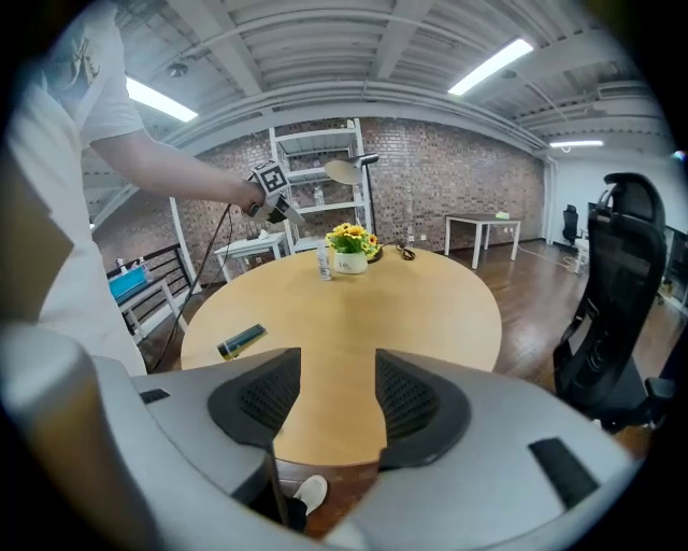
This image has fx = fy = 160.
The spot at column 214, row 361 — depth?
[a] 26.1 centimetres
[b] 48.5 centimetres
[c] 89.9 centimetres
a
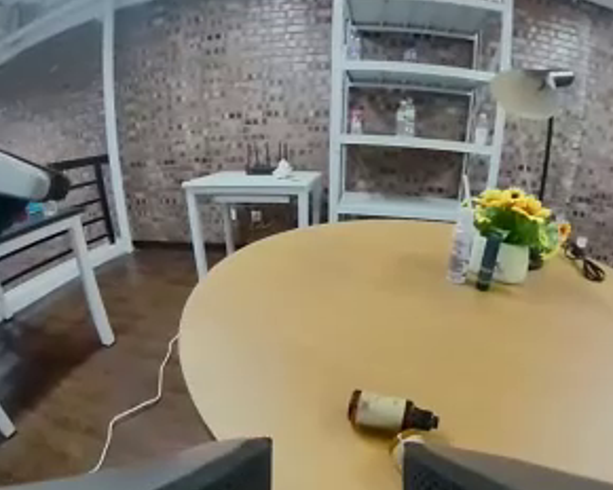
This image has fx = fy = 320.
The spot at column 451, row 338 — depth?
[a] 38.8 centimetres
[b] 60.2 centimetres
a
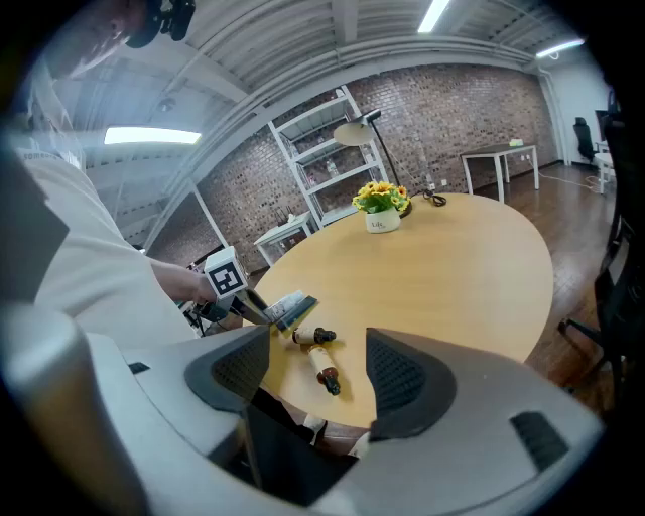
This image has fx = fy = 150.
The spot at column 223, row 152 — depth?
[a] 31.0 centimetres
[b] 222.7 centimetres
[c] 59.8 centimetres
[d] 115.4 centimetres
b
